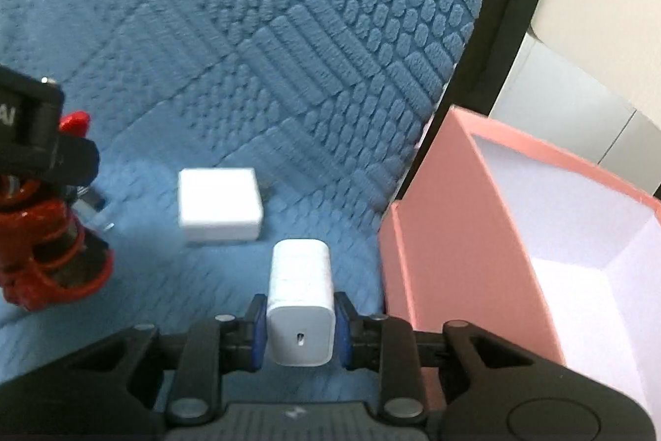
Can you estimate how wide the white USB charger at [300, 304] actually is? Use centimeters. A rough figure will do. About 2 cm.
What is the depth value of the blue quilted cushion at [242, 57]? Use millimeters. About 214 mm.
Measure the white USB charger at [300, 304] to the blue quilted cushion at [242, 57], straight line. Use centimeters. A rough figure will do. About 17 cm.
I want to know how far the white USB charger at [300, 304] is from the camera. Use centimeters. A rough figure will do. About 12 cm.
